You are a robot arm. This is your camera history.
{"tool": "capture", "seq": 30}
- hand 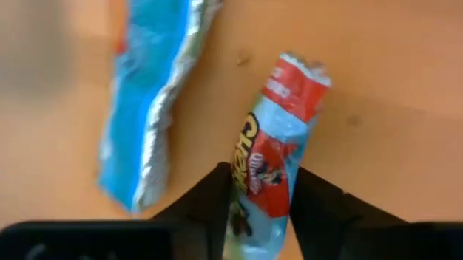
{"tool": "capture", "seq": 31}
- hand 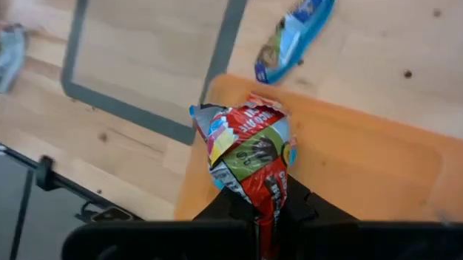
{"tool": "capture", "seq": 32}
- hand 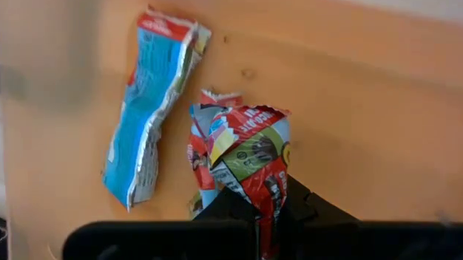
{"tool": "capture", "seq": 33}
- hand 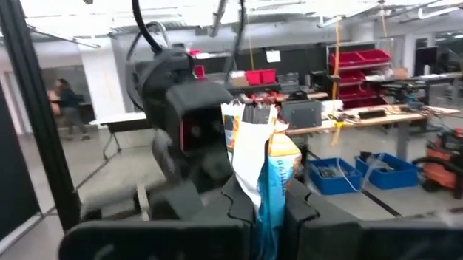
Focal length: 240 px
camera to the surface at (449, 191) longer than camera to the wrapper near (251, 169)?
Yes
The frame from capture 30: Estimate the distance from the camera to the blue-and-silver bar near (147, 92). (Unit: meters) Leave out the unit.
0.10
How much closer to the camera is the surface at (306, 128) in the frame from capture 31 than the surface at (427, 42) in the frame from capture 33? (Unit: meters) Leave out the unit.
4.48
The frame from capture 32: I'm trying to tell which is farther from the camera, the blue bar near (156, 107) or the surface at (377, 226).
blue bar near (156, 107)
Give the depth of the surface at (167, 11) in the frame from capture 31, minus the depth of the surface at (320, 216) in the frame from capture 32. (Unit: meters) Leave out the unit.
0.29
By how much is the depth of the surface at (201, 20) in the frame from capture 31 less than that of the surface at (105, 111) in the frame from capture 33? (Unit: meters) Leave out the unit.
4.49
